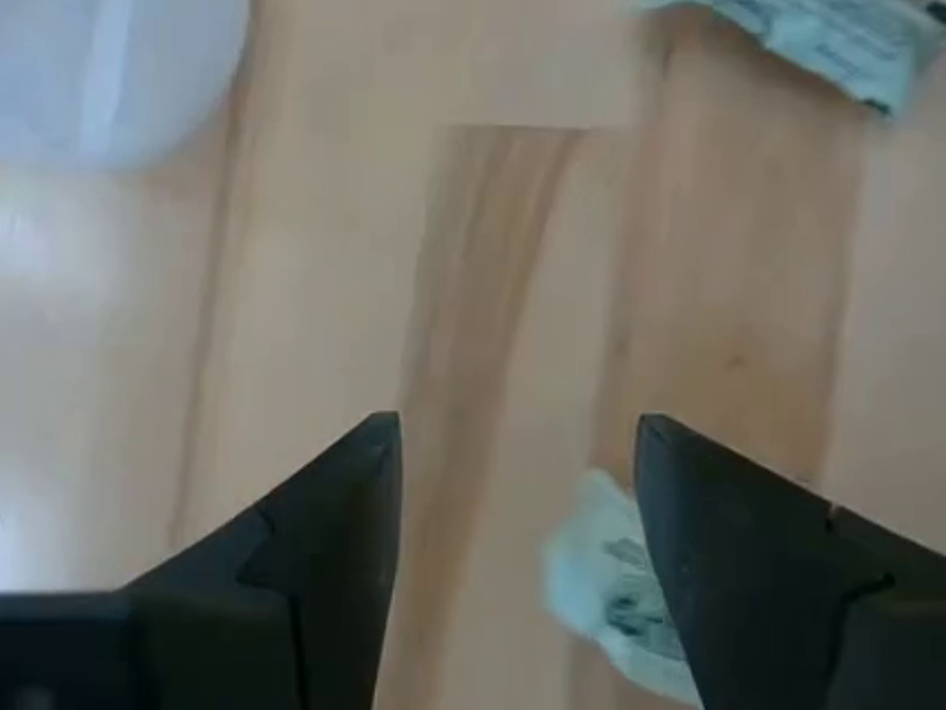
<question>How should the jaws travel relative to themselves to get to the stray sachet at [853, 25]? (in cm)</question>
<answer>Right: 6.1cm, up: 6.1cm, forward: 4.3cm</answer>
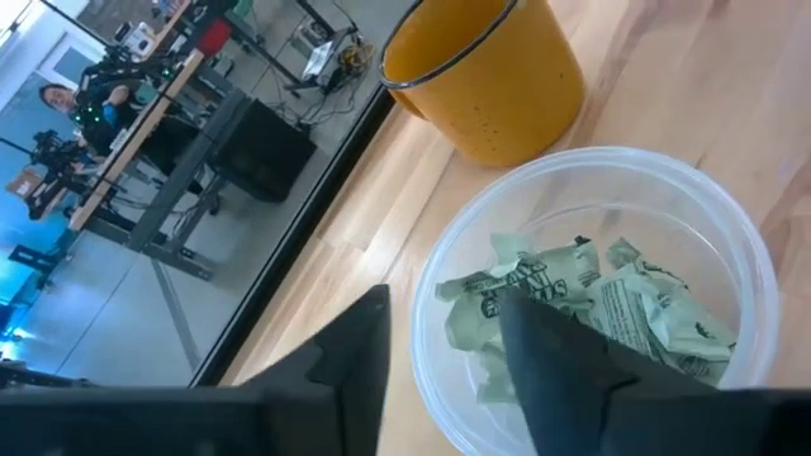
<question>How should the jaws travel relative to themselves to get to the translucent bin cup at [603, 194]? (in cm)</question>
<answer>Right: 6.0cm, up: 1.7cm, forward: 4.8cm</answer>
